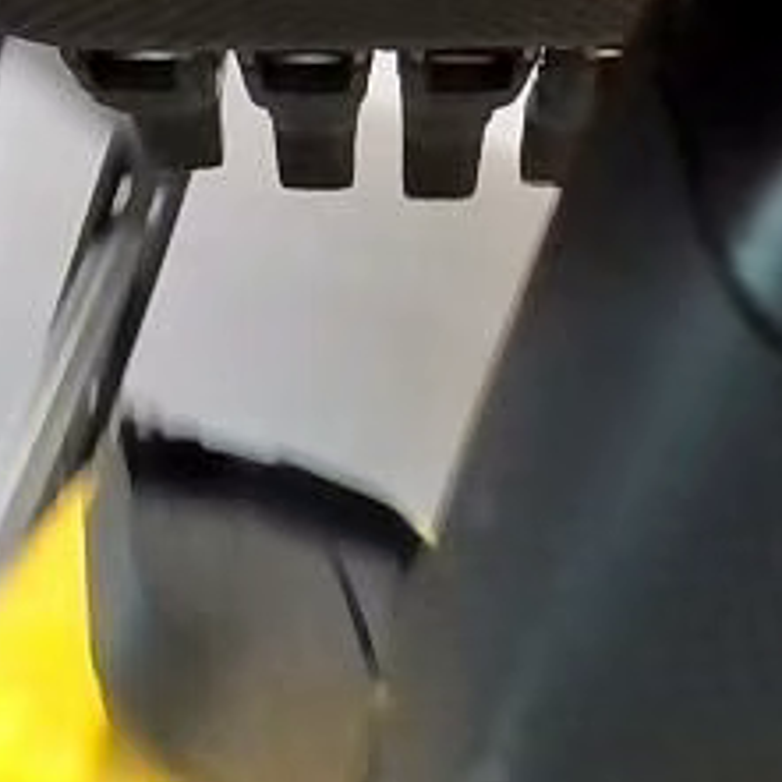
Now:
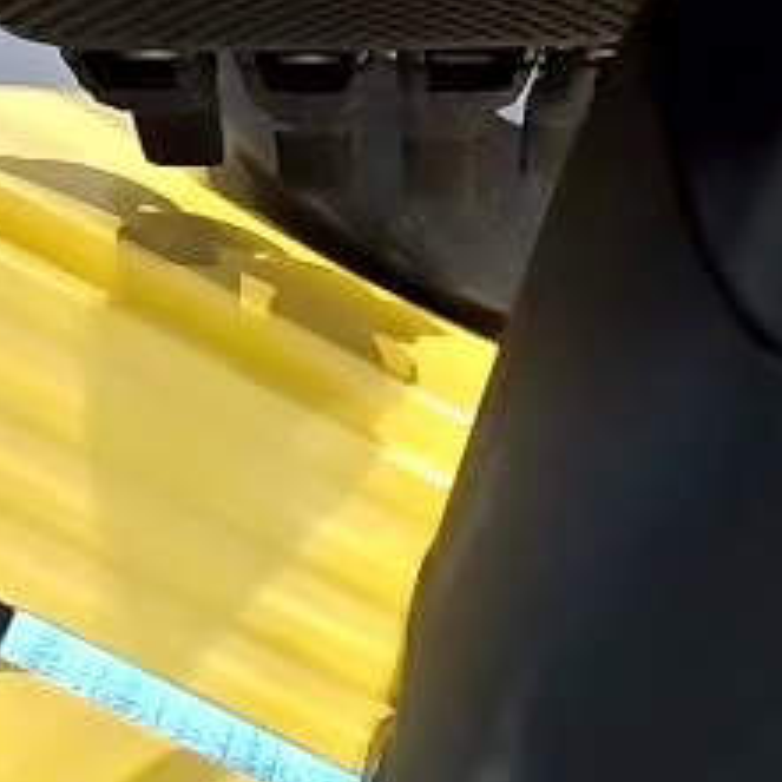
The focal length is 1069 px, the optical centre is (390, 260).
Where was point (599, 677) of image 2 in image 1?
on the gripper
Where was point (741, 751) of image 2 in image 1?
on the gripper
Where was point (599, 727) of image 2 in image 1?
on the gripper
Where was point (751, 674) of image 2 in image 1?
on the gripper
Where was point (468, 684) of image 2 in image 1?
on the gripper
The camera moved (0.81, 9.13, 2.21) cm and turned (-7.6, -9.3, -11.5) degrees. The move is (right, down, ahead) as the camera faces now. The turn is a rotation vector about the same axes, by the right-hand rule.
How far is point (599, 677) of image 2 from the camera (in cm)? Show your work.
Same point in image 1: it moves with the camera, so can't triangulate
Estimated depth ≈ 7.3 cm
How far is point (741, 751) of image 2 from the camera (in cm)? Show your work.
Same point in image 1: it moves with the camera, so can't triangulate
Estimated depth ≈ 7.1 cm
